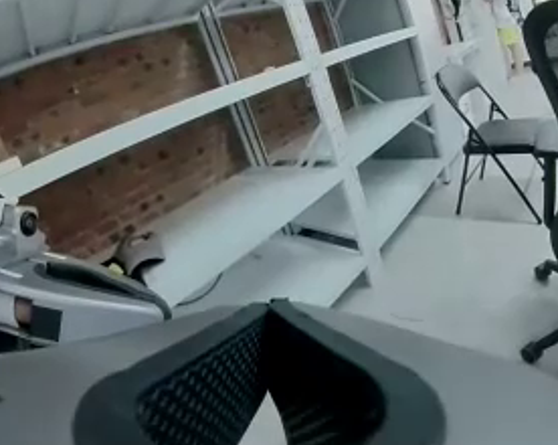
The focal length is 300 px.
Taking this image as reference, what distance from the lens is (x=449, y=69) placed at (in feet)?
4.349

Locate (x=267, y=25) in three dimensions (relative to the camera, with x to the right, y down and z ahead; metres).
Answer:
(-0.061, -1.135, 1.524)

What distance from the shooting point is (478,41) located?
2654 millimetres

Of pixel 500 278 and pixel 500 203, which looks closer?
pixel 500 278

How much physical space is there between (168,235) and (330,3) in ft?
5.842

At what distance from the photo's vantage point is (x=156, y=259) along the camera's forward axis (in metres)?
0.949

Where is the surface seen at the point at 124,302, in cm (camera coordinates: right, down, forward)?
(-8.7, 4.9, 16.7)

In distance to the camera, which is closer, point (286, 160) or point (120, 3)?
point (120, 3)

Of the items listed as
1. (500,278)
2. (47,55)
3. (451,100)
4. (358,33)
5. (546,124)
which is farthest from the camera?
(358,33)

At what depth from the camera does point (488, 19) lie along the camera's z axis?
10.506 ft

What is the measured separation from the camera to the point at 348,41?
5.857 feet

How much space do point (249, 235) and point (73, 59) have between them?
1017 millimetres

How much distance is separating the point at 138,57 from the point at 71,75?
0.308m

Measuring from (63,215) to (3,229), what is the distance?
115.2 centimetres

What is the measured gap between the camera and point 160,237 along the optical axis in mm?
1102

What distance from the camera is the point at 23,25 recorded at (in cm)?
59.8

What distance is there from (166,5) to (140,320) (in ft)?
4.052

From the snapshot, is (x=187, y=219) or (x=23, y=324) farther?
(x=187, y=219)

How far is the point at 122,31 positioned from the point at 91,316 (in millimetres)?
1302

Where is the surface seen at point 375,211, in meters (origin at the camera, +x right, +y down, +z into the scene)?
(0.493, -0.047, 1.550)

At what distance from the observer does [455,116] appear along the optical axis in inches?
72.12

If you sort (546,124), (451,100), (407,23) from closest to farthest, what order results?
(546,124), (451,100), (407,23)

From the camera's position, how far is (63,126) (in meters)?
1.029
